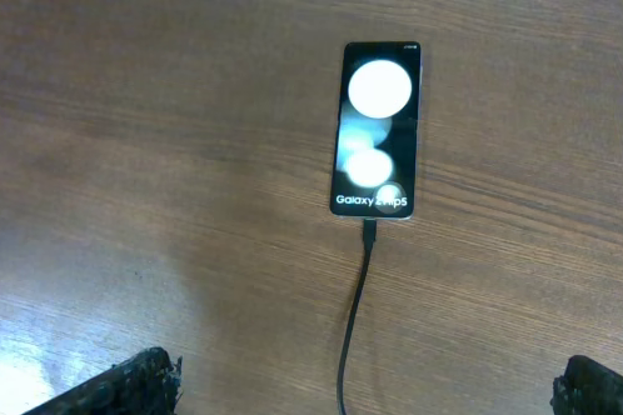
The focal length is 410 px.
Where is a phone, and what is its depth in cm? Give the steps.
Position in the image: (372, 193)
Opposite edges: (337, 127), (417, 131)
Size in the image = sqrt((417 - 337)**2 + (131 - 127)**2) = 80 px
Actual size ~ 7.0 cm
Distance = focal length * actual size / size in the image = 410 * 7.0 / 80 = 35.9 cm
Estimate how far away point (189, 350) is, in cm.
33.5
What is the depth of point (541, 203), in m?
0.33
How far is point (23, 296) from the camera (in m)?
0.36
